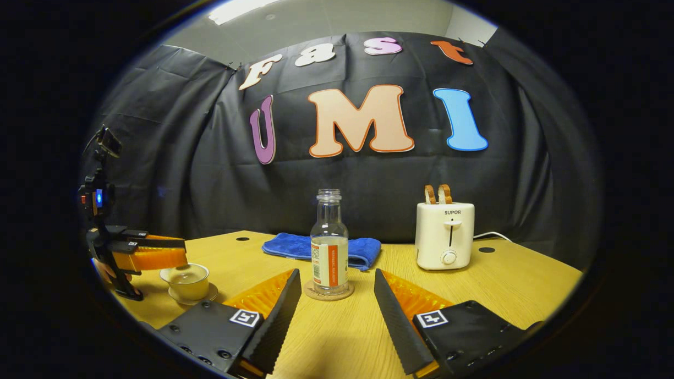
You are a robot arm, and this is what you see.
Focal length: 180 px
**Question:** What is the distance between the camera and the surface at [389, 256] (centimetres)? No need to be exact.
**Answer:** 45 centimetres

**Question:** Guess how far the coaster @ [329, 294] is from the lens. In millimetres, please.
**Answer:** 258 millimetres

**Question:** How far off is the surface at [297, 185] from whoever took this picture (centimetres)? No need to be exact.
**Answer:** 68 centimetres

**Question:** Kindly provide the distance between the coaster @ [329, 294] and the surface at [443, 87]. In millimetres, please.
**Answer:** 803 millimetres

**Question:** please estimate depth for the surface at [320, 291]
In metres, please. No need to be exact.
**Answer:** 0.26 metres

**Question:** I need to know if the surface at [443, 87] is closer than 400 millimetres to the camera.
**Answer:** no

